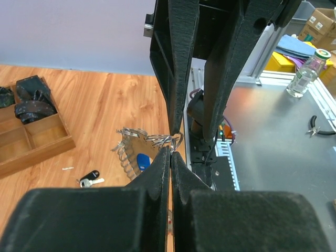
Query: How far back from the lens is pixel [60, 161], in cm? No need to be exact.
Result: 51 centimetres.
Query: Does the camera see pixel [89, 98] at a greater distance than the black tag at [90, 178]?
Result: Yes.
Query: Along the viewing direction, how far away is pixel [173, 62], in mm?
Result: 141 millimetres.
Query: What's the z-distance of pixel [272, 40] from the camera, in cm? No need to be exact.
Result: 70 centimetres.
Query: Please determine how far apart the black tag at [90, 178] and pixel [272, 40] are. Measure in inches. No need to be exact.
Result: 28 inches.
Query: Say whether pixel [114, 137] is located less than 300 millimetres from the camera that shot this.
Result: No.
